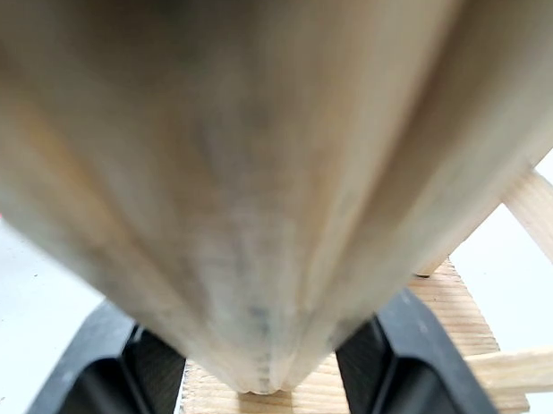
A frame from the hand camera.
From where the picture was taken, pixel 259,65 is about thirty-one millimetres away.
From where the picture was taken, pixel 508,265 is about two hundred seventy-eight millimetres away.
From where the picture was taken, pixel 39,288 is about one hundred ninety-five millimetres away.
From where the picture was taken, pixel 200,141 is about thirty-five millimetres away.
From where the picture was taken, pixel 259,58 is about thirty-one millimetres away.
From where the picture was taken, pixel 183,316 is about fifty-nine millimetres away.
